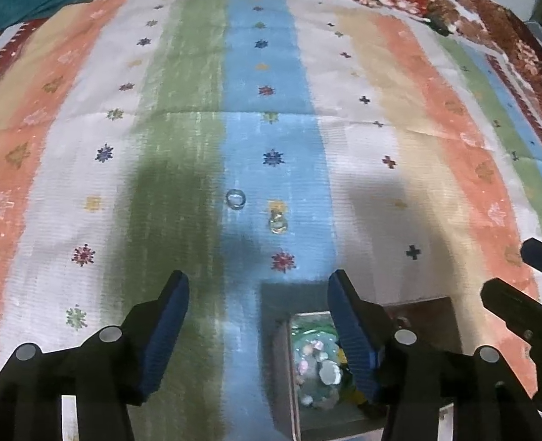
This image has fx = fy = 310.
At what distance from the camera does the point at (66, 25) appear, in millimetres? 390 mm, roughly.
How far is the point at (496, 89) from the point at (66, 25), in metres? My estimate is 0.958 m.
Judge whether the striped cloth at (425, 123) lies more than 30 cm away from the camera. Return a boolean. True
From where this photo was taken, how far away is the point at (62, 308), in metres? Maybe 0.213 m.
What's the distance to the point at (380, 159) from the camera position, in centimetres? The depth is 34.6 cm.
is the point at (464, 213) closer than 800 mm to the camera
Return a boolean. True
